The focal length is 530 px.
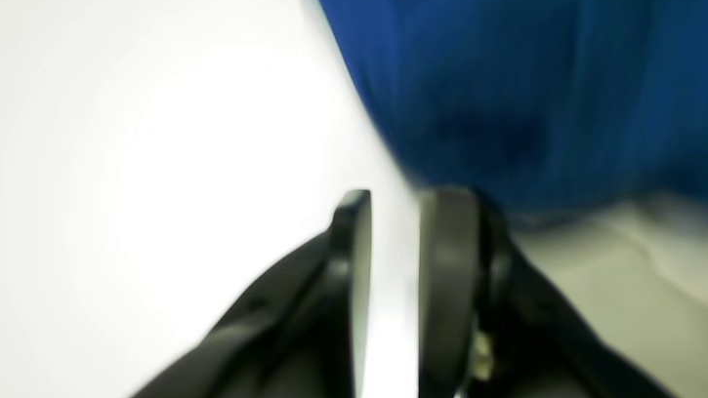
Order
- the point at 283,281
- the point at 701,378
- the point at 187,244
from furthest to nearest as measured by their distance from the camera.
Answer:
the point at 187,244, the point at 701,378, the point at 283,281

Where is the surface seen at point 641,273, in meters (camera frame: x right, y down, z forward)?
(0.092, 0.024, 0.160)

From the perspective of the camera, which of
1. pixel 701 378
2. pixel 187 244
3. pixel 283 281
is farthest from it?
pixel 187 244

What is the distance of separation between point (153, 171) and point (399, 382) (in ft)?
0.38

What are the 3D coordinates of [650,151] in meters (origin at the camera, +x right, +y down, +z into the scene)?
(0.090, -0.015, 0.154)

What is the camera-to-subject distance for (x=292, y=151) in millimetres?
192

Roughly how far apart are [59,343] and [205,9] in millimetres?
136

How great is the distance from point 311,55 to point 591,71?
0.305 ft

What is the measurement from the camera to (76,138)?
213 millimetres

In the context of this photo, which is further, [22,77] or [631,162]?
[22,77]

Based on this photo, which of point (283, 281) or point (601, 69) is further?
point (601, 69)

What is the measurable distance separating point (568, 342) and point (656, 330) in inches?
4.31

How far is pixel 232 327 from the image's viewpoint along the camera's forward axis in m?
0.08

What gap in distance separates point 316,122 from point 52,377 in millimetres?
141

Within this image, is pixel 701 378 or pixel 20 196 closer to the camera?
pixel 701 378

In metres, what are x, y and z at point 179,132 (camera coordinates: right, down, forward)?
(-0.062, -0.023, 0.203)

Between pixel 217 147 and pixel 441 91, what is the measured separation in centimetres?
8.5

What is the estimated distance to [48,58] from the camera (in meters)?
0.22

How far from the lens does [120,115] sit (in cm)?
21.0

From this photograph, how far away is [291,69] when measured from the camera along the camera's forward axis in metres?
0.19

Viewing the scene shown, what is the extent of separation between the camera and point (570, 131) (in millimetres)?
159

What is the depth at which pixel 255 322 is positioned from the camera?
8.2 cm

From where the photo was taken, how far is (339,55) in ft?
0.62
